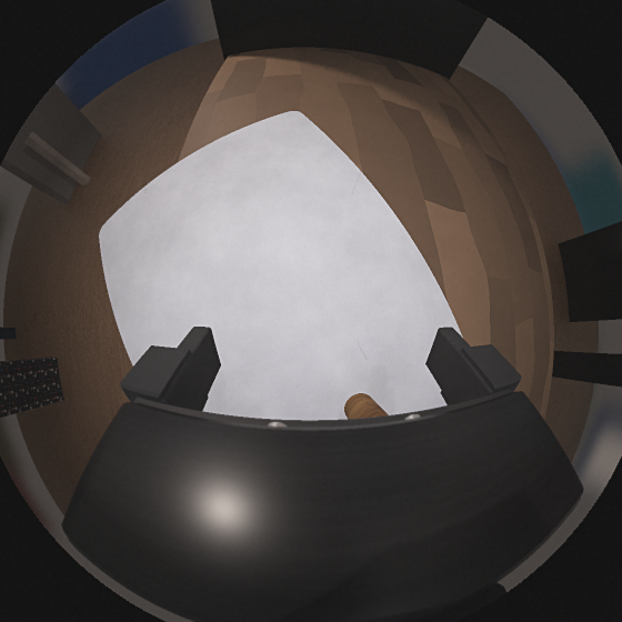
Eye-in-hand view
Which one is more in the foreground, the point at (309, 399) or the point at (109, 331)? Going with the point at (309, 399).
How far from the camera would you say the point at (385, 186) is? Somewhere near 6.5 inches.
what is distance of the point at (243, 363) to the camera Roughly 5.8 inches.
I want to know how far the point at (309, 399) is from the point at (109, 331). roughly 47.8 inches
Is the gap between the camera and the point at (262, 417) smaller than 10 inches? Reply YES or NO. YES.
